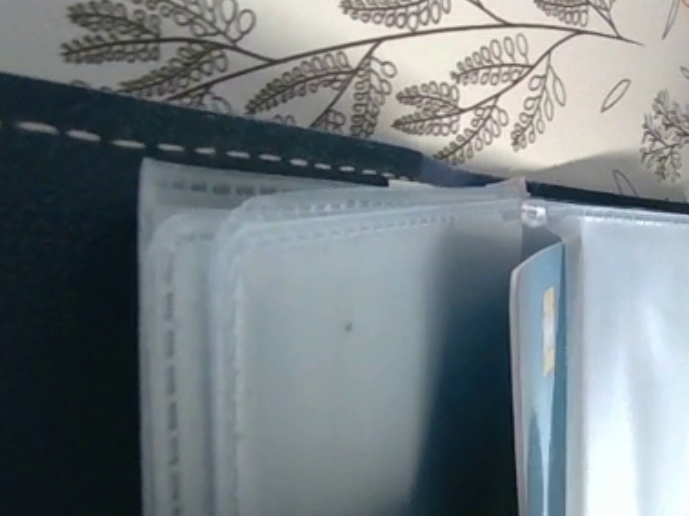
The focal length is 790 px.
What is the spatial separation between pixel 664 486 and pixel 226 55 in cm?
10.8

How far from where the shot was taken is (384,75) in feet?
0.34

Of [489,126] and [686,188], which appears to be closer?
[489,126]

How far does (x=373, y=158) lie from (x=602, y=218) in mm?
39

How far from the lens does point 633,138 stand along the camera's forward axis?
0.14 meters

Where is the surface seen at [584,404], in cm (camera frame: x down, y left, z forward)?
(2.3, -3.8, 12.1)

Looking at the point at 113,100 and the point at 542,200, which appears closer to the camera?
the point at 113,100

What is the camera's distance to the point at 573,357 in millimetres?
115

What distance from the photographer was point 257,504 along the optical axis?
0.267 ft

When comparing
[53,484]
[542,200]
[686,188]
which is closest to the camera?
[53,484]

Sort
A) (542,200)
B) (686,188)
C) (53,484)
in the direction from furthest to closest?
1. (686,188)
2. (542,200)
3. (53,484)

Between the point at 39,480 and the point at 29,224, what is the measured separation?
0.077 feet

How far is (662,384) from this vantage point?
5.19 inches

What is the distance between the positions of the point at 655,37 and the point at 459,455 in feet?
0.30

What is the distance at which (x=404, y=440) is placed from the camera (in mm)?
96

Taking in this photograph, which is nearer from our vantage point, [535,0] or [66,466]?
[66,466]

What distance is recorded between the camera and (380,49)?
102 millimetres

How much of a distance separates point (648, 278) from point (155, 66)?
0.08 m

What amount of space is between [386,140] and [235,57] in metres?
0.02

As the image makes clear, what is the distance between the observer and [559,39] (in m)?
0.12

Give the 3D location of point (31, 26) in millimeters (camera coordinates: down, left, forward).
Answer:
(-20, 27, 77)

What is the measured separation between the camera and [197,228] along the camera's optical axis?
75 millimetres

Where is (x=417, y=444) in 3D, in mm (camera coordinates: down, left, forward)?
(23, -9, 98)
